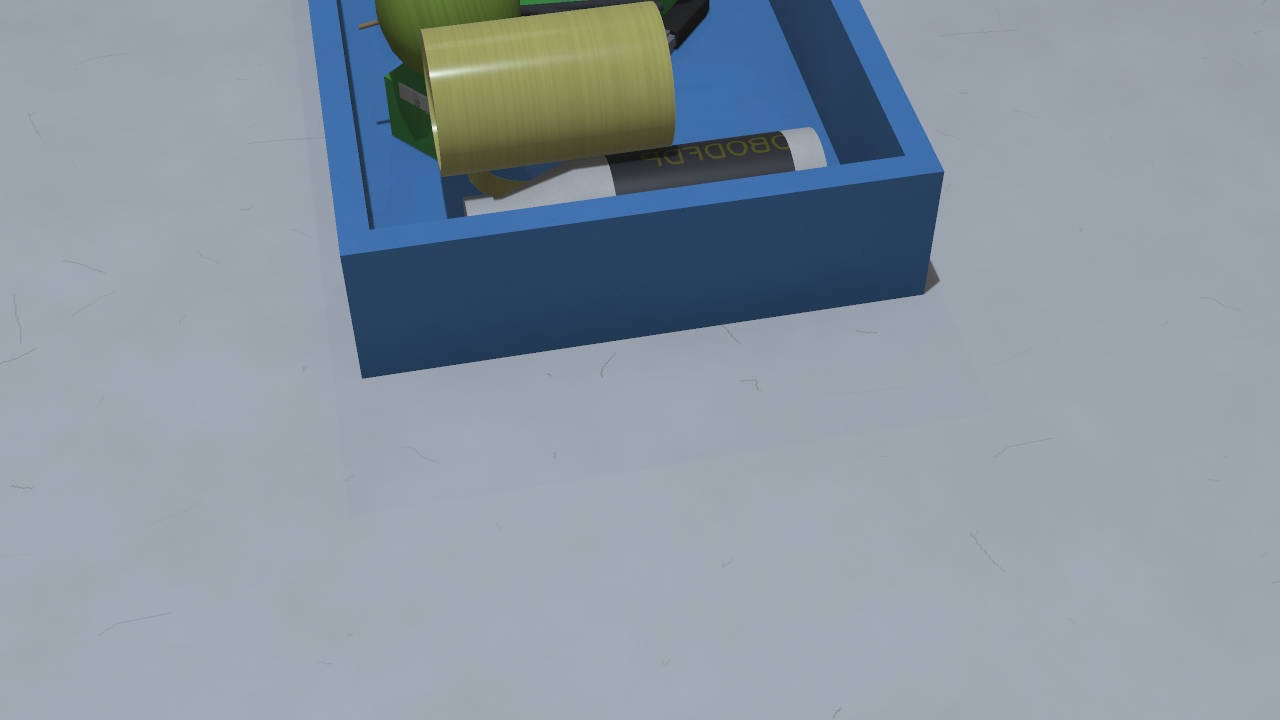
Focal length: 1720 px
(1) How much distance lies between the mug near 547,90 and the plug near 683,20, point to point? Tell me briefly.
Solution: Best guess: 0.194 m.
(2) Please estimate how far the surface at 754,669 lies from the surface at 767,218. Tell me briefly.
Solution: 0.198 m or so.
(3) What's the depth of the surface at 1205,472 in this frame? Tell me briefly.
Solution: Its depth is about 0.723 m.
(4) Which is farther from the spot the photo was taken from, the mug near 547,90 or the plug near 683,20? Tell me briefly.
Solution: The plug, by depth.
